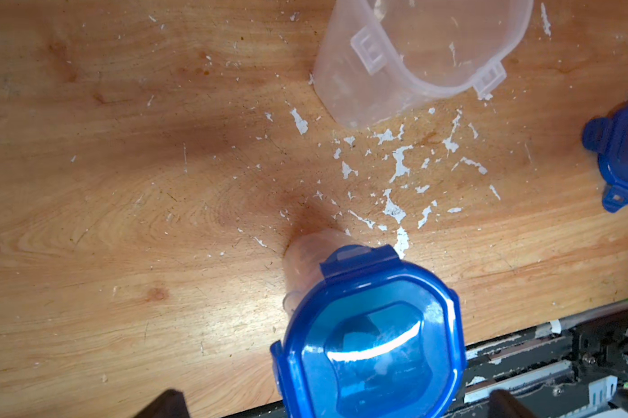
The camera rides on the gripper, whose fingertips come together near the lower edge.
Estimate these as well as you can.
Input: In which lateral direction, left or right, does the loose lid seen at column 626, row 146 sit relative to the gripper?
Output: Right!
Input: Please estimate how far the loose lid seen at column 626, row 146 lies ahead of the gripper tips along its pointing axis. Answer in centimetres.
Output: Roughly 26.5 centimetres.
